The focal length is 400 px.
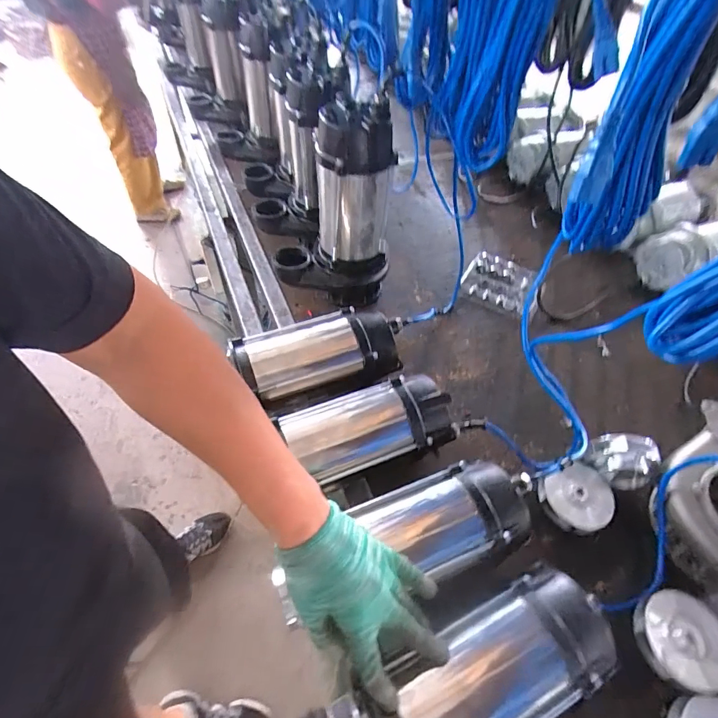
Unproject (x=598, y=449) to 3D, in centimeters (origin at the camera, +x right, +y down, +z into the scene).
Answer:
(35.3, 13.3, 59.5)

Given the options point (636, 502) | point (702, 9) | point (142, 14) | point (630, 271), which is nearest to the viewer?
point (702, 9)

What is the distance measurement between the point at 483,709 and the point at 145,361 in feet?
1.448

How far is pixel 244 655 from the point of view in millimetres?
1113

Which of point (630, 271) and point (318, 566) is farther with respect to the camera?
point (630, 271)

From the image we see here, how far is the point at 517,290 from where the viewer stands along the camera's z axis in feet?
2.930

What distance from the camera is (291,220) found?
91.2cm

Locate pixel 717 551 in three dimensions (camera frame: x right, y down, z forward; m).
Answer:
(0.453, 0.243, 0.511)

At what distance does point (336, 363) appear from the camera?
616 mm

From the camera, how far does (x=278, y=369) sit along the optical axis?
0.620 meters

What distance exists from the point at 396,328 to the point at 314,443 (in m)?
0.242

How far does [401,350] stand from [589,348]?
1.241 feet

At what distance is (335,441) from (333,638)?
23.0 cm

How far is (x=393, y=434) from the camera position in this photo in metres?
0.565

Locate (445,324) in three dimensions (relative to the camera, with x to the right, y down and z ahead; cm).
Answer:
(17.8, -7.1, 82.9)

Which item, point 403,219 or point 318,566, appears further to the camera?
point 403,219

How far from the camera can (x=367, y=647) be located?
35.3 centimetres

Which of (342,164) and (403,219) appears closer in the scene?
(342,164)

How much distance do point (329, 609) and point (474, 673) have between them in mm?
174

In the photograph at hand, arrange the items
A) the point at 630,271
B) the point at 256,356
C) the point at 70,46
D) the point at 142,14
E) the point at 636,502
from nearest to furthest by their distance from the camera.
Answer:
1. the point at 256,356
2. the point at 636,502
3. the point at 630,271
4. the point at 70,46
5. the point at 142,14

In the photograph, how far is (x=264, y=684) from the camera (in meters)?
1.061

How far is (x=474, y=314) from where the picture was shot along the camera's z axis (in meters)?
0.861

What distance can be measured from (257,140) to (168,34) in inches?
52.70
